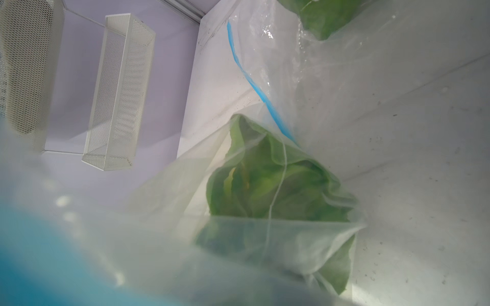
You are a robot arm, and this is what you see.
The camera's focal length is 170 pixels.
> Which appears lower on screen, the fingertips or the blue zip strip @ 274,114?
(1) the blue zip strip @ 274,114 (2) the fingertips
(2) the fingertips
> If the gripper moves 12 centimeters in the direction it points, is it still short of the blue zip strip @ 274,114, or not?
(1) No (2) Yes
(2) Yes
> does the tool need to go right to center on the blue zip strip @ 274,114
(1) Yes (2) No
(1) Yes
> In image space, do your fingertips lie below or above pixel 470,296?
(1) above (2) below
(1) above
